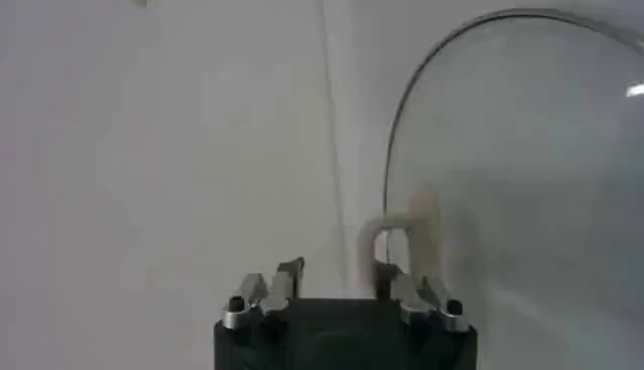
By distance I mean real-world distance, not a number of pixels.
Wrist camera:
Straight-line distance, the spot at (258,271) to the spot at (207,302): 4 in.
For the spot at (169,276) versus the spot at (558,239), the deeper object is the spot at (169,276).
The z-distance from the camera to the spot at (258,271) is 22 in.
